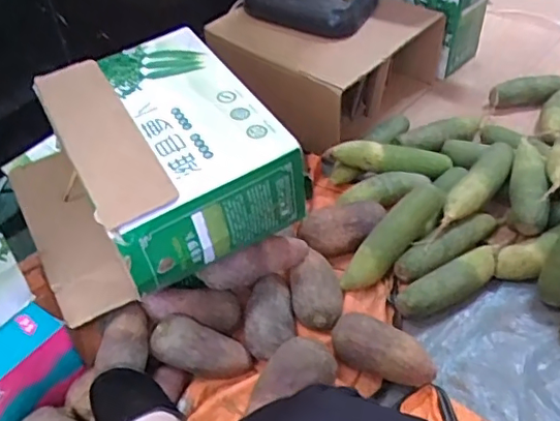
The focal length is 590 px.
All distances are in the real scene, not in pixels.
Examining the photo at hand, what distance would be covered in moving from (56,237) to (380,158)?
56.1cm

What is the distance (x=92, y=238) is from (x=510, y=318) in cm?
63.1

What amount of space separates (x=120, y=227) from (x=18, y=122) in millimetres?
493

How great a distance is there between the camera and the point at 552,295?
88.4cm

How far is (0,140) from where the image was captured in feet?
3.478

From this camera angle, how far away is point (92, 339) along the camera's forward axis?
34.23 inches

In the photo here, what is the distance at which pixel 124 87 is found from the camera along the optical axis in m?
0.862

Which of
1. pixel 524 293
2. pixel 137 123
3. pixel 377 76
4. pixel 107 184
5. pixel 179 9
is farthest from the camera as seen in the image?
pixel 179 9

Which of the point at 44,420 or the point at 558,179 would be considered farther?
the point at 558,179

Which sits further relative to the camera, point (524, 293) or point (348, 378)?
point (524, 293)

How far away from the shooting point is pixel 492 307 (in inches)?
35.82

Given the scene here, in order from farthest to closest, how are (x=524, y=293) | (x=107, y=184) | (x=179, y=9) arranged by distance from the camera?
(x=179, y=9) → (x=524, y=293) → (x=107, y=184)

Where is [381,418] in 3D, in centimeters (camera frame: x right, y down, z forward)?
(5.9, 12.1, 35.0)

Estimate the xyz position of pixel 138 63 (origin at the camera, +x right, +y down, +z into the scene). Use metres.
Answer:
(-0.216, -0.224, 0.904)

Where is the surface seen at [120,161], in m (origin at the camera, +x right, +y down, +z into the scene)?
(-0.200, -0.061, 0.743)

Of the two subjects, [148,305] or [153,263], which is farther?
[148,305]

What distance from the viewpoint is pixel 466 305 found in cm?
90.9

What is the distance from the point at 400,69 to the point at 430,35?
0.098 m

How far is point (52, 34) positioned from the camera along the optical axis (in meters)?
1.023

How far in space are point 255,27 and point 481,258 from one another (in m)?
0.650

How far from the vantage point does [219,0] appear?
138.6cm

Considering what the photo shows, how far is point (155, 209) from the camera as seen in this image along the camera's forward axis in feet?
2.292

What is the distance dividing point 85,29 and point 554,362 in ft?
3.083
